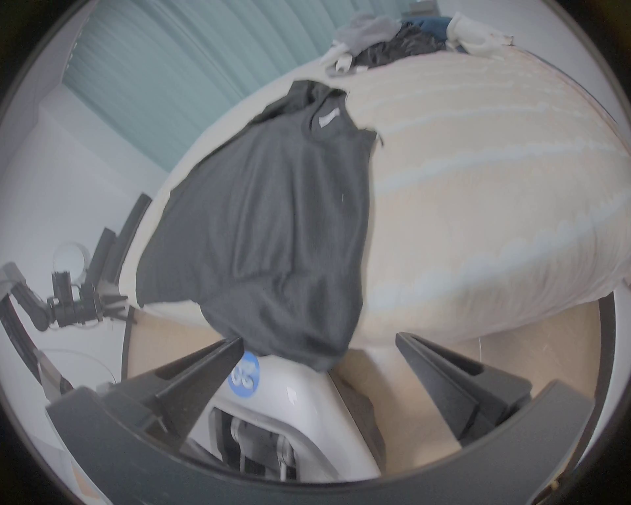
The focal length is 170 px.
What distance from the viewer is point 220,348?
0.069 metres

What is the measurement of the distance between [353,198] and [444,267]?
7.5 cm

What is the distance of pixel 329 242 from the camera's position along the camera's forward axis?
11.3 cm

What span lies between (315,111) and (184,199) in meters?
0.353

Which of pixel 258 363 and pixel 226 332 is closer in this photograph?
pixel 226 332

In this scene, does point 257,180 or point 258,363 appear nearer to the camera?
point 257,180

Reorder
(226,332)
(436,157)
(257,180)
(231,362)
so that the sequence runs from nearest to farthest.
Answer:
(231,362), (436,157), (226,332), (257,180)

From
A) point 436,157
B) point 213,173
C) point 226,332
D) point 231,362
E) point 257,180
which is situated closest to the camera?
point 231,362

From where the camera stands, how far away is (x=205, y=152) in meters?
0.493

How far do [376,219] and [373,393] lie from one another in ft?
1.503

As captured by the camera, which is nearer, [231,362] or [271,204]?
[231,362]

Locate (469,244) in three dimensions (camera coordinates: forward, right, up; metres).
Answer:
(0.080, 0.093, 0.005)

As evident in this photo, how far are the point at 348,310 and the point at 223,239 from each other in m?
0.152

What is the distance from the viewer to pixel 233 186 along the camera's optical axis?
0.222 metres

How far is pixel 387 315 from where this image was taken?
10.2 cm

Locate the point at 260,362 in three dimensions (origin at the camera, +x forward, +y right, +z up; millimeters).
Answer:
(282, -104, -209)

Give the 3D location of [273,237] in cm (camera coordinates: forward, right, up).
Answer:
(13.8, -3.4, 1.2)

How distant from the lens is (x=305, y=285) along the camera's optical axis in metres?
0.109

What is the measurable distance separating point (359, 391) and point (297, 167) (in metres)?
0.512

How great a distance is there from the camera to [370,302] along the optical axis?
104 mm

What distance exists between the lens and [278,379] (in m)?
0.250

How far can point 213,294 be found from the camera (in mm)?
153

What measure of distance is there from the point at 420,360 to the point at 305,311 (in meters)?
0.070
